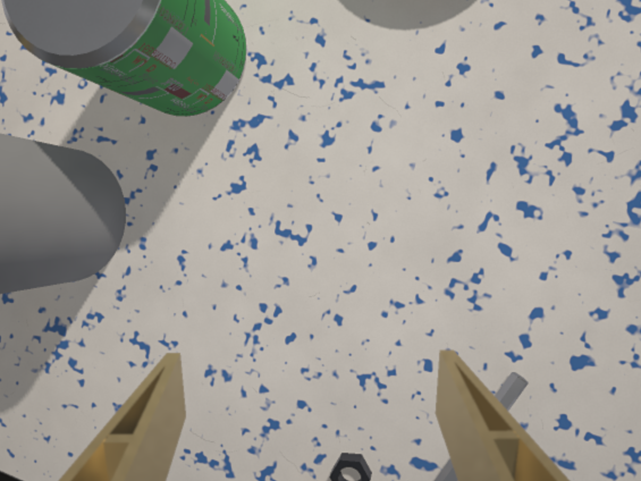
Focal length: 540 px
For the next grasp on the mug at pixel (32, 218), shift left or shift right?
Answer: Looks like left.
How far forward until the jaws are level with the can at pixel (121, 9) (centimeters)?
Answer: 12.4 cm or so.
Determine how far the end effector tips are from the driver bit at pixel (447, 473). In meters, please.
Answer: It measures 0.206 m.
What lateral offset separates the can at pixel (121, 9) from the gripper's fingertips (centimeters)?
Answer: Roughly 7.2 cm left.
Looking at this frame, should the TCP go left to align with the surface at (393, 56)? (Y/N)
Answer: N.
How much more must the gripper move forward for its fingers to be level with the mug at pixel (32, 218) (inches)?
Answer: The mug at pixel (32, 218): 5.5 in.
